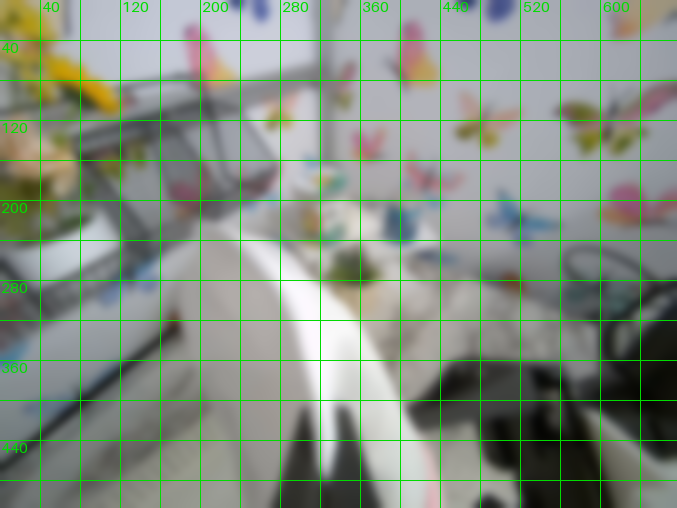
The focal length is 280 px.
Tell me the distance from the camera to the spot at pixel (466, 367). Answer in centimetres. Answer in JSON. {"value_cm": 20.2}
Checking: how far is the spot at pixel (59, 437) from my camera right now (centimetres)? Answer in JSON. {"value_cm": 42.7}
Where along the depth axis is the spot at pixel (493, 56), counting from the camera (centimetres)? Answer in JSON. {"value_cm": 56.4}
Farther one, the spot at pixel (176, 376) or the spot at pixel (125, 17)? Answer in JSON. {"value": "spot at pixel (176, 376)"}
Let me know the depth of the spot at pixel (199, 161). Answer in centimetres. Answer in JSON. {"value_cm": 46.6}
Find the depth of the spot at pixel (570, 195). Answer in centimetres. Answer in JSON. {"value_cm": 60.5}
